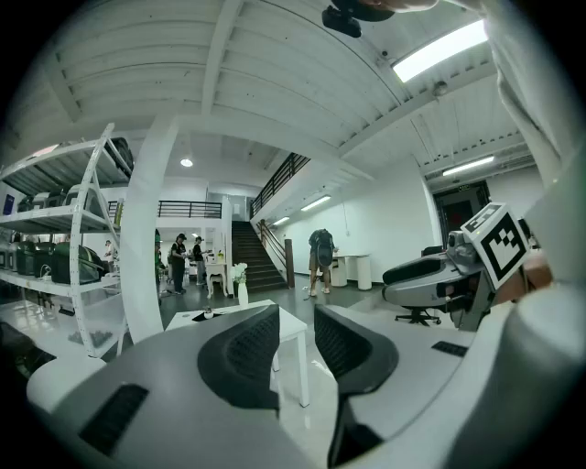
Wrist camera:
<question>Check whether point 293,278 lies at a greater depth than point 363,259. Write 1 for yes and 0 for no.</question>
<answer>1</answer>
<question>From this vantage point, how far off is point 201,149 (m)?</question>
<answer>4.12</answer>
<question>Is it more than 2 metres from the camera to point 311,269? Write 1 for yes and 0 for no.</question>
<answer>1</answer>
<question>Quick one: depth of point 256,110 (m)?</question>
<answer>1.34</answer>
